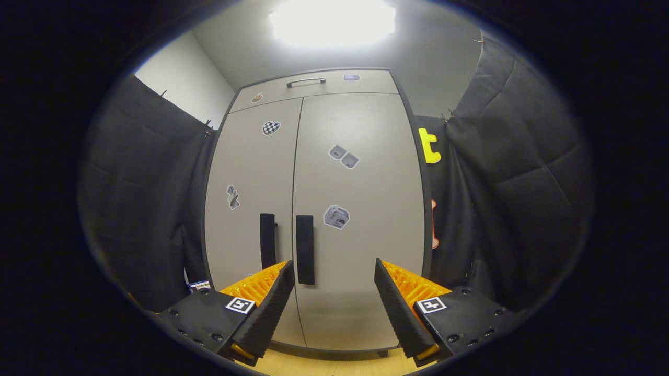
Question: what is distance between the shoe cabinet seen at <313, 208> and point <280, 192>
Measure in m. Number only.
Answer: 0.077

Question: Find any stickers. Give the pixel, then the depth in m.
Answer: <335, 216>, 0.297 m

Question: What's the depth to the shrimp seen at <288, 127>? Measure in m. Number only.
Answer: Can't see any shrimp.

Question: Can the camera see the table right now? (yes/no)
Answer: No.

